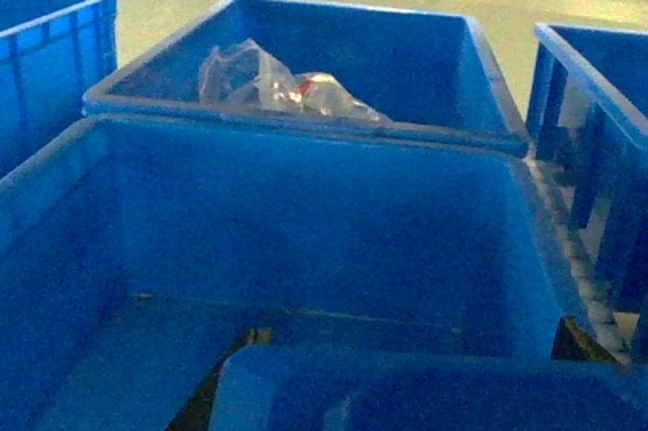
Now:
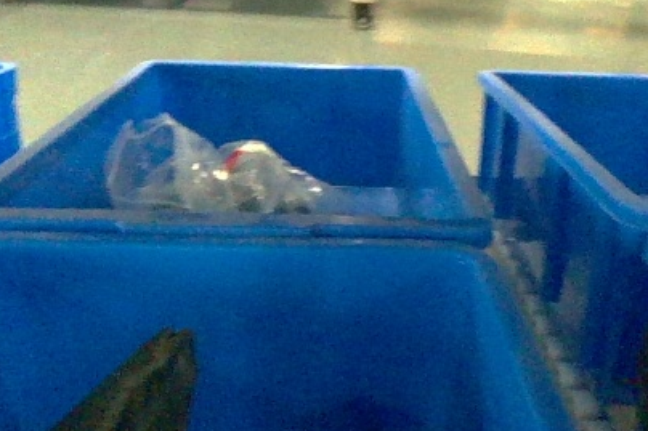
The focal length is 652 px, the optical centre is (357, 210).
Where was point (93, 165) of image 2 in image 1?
[188, 80]
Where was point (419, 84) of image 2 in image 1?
[477, 28]
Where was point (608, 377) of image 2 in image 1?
[618, 288]
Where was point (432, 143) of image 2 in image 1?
[484, 78]
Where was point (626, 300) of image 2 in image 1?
[638, 216]
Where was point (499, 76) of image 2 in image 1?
[553, 28]
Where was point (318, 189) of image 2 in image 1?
[378, 119]
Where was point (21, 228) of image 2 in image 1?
[144, 113]
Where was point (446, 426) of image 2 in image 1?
[474, 304]
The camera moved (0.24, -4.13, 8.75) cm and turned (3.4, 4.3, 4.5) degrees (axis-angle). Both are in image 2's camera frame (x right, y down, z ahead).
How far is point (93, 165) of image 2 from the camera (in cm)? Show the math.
Same point in image 1: (188, 80)
Lens distortion: small
Corrected for the turn = (188, 80) rotated by (-3.4, -4.3, -4.5) degrees = (128, 133)
Disparity in x = 128 - 93 = 35 px
Pixels from centre = 128 - 357 = -229 px
Depth = (focal length * move right - pixels from centre * move ahead) / disparity = (652 * 0.24 - (-229) * 8.75) / 35 = (156.48 - (-2003.75)) / 35 = 2160.23 / 35 = 61.7 cm
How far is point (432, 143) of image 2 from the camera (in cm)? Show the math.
Same point in image 1: (484, 78)
Lens distortion: small
Corrected for the turn = (484, 78) rotated by (-3.4, -4.3, -4.5) degrees = (424, 112)
Disparity in y = 112 - 143 = -31 px
Pixels from centre = 112 - 210 = -98 px
Depth = (focal length * move down - pixels from centre * move ahead) / disparity = (652 * (-4.13) - (-98) * 8.75) / (-31) = (-2692.76 - (-857.5)) / (-31) = -1835.26 / (-31) = 59.2 cm
